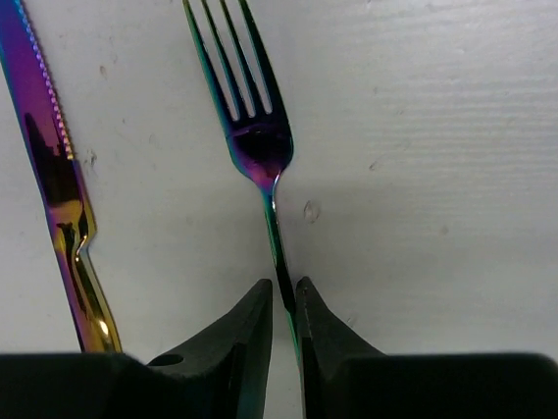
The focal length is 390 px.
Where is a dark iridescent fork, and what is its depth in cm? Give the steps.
Position in the image: (258, 136)
Opposite edges: (239, 170), (293, 153)
Size in pixels = √((293 − 239)² + (170 − 153)²) = 57 px
Physical size ≈ 2.1 cm
Depth = focal length × physical size ÷ size in pixels = 390 × 2.1 ÷ 57 = 14.4 cm
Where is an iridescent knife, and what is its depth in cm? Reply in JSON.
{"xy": [44, 131], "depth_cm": 14.9}
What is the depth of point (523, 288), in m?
0.137
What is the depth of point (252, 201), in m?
0.145
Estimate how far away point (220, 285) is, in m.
0.157
